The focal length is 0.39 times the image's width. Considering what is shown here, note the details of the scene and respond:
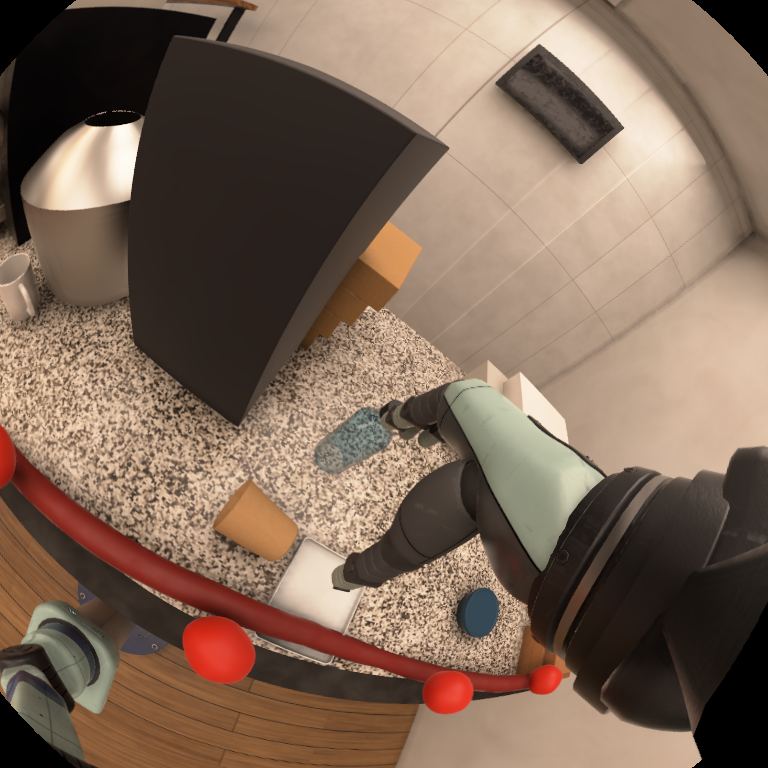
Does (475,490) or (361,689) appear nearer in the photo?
(475,490)

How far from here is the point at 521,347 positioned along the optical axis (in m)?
2.01

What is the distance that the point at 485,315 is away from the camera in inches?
75.93

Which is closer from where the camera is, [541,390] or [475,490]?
[475,490]

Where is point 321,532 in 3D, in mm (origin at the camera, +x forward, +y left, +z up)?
(426, 100, -237)

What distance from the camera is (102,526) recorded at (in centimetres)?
19.2

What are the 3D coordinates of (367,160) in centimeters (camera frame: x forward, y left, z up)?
(14.3, 1.0, 13.4)

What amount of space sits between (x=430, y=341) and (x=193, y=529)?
6.761 ft

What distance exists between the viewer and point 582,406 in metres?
1.68

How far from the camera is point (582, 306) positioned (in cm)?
163.4

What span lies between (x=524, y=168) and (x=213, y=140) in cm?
171.6

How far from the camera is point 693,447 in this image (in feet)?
2.76

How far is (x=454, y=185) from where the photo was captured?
4.596 feet

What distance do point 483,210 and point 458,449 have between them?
5.844ft

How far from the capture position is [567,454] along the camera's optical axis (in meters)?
0.07

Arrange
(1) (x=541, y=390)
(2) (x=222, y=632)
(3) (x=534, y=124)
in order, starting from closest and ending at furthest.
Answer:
(2) (x=222, y=632)
(3) (x=534, y=124)
(1) (x=541, y=390)

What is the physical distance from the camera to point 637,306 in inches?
57.53

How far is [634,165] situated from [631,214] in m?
0.31

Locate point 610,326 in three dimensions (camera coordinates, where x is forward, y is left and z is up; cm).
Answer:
(164.0, -159.5, 40.5)

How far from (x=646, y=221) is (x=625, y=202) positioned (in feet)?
0.63

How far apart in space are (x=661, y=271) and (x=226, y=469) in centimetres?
237.7

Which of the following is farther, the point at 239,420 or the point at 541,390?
the point at 541,390

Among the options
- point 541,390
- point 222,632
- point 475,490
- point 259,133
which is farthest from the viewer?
point 541,390
